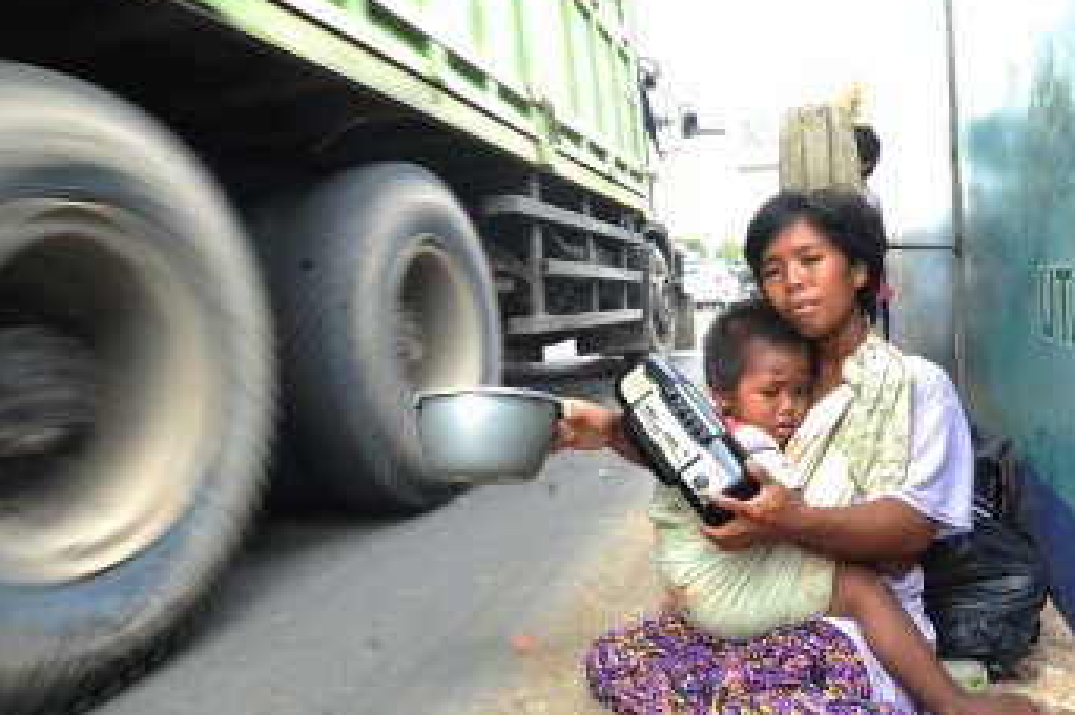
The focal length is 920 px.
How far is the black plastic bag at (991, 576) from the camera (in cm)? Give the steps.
Opposite edges: (988, 504), (989, 673)
Physical size: about 35.2 cm
Apparent size = sqrt((989 - 988)^2 + (673 - 504)^2) = 169 px
Depth = focal length * physical size / apparent size = 920 * 35.2 / 169 = 191.6 cm
